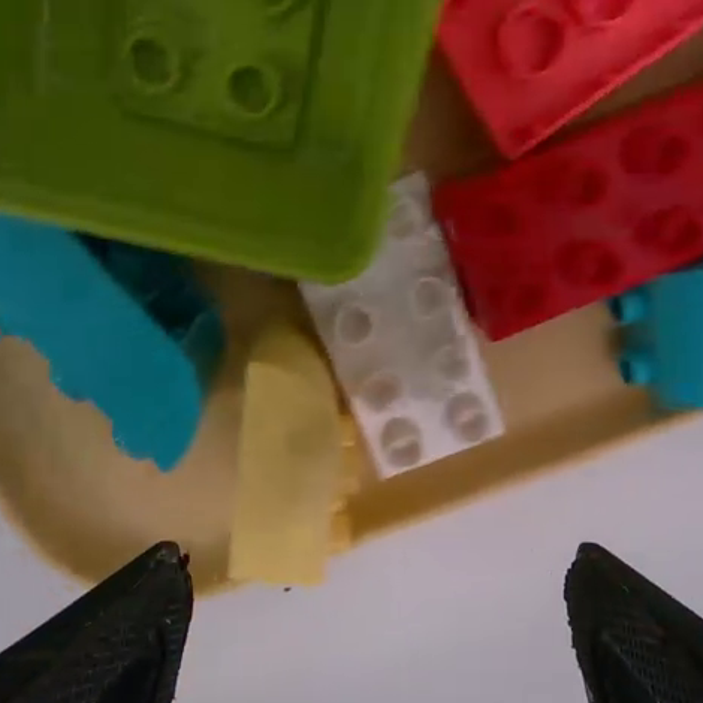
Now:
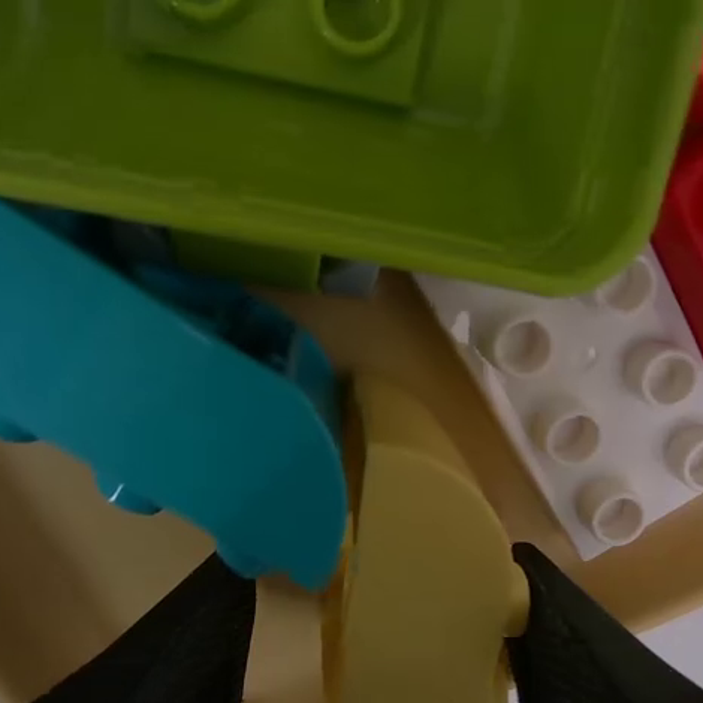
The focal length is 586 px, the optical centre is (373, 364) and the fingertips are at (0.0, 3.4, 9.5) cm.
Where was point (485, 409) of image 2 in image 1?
[334, 366]
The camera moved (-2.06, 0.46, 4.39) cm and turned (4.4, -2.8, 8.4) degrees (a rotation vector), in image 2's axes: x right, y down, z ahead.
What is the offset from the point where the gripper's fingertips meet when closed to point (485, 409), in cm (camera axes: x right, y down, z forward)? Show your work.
Match in image 1: (334, 366)
Lens distortion: small
Without the rotation = (334, 366) rotated by (-4.4, 2.8, -8.4) degrees = (367, 414)
Parallax in x = 367 - 485 = -118 px
Pixels from centre = 367 - 373 = -6 px
Depth = (focal length · move right - pixels from centre · move ahead) / parallax = (586 · (-2.06) - (-6) · 4.39) / (-118) = (-1207.16 - (-26.34)) / (-118) = -1180.82 / (-118) = 10.0 cm
Right of the camera = (x - centre x) · depth / focal length = (485 - 373) · 10.0 / 586 = 1.9 cm
Down from the camera = (y - centre y) · depth / focal length = (409 - 364) · 10.0 / 586 = 0.8 cm
From the fingertips = (right, down, depth) - fingertips = (1.9, 0.8, 10.0) - (0.0, 3.4, 9.5) = (1.9, -2.6, 0.5) cm
Between the fingers? no
